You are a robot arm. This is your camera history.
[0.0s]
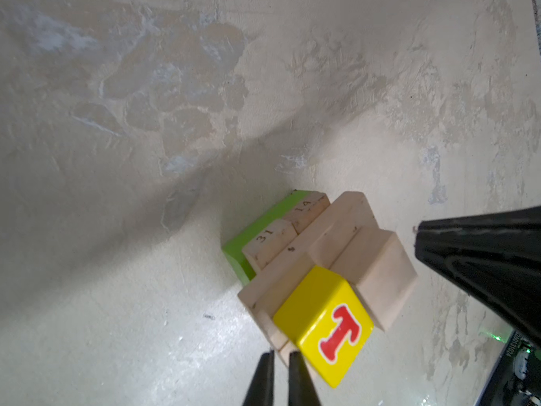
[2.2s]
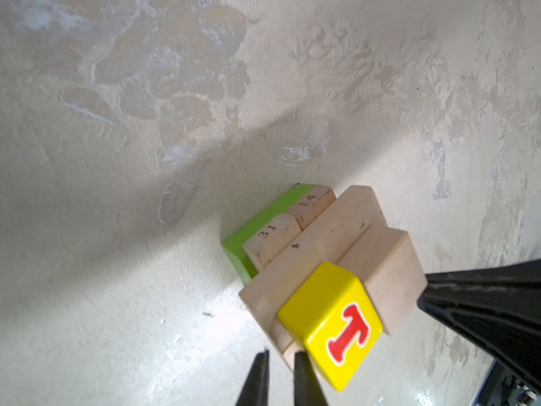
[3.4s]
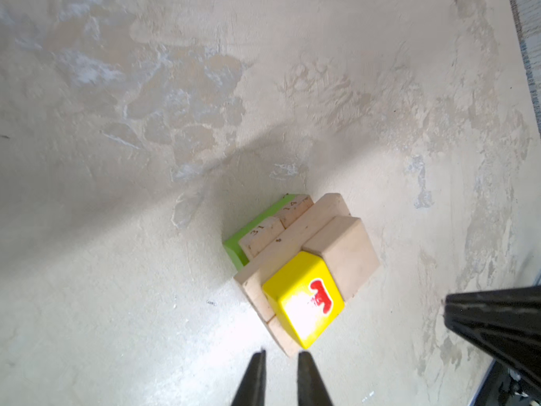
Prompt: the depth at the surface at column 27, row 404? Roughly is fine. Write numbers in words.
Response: Six inches

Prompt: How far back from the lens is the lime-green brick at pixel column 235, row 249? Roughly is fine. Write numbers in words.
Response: Seven inches

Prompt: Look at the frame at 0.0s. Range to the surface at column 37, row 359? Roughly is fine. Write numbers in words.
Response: Five inches

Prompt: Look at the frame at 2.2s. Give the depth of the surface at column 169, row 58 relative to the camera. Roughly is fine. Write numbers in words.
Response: Five inches

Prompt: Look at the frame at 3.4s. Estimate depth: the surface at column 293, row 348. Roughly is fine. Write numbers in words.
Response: Six inches

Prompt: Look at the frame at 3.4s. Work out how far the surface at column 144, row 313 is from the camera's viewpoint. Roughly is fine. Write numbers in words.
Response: Seven inches

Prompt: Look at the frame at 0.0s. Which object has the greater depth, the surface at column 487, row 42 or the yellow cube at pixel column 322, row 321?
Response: The surface at column 487, row 42

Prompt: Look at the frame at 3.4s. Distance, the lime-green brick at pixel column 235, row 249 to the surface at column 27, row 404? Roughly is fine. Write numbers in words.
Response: Five inches

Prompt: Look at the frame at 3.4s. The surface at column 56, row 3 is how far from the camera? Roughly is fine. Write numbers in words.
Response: Six inches

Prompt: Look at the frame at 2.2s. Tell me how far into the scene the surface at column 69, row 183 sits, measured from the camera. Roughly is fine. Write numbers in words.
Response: Five inches

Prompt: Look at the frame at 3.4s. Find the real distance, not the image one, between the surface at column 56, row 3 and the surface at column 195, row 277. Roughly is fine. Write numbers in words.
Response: Six inches

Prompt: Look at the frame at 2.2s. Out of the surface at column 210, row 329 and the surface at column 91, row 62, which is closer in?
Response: The surface at column 91, row 62

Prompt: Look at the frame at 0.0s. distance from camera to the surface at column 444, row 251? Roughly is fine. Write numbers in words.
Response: Four inches

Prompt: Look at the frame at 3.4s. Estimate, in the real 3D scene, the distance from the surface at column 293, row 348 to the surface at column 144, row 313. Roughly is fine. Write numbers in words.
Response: Four inches

